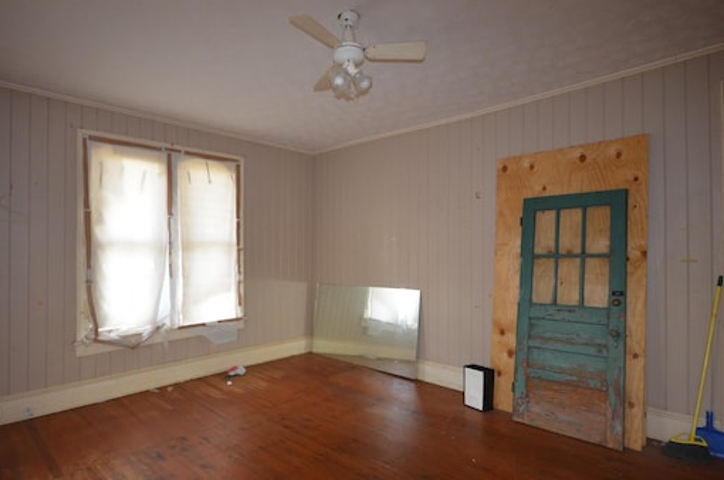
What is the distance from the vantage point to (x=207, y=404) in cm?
366

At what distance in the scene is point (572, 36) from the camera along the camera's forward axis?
2751 millimetres

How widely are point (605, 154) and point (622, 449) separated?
2.23 meters

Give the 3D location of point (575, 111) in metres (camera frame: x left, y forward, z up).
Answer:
(-1.80, 3.58, 1.09)

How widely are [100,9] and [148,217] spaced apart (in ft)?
7.11

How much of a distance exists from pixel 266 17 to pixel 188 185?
247cm

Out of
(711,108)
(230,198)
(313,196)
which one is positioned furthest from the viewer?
(313,196)

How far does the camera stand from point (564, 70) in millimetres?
3258

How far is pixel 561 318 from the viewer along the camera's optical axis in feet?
11.2

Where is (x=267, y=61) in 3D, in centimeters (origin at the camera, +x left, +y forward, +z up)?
(70, 295, 131)

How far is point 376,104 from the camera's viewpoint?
391 cm

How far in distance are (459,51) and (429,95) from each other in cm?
81

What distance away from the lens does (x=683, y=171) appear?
10.3 feet

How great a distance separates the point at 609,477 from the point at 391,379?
7.33 ft

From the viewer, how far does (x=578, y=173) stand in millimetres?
3494

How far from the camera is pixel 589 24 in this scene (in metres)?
2.62

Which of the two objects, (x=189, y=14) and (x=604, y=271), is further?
(x=604, y=271)

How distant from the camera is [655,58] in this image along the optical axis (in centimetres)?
311

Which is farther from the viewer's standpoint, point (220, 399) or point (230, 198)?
point (230, 198)

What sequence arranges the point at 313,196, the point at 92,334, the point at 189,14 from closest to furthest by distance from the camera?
the point at 189,14 < the point at 92,334 < the point at 313,196

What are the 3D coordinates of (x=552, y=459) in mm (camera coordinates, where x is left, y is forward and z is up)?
(-1309, 2852, -1520)

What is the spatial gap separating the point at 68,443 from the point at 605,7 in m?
4.60
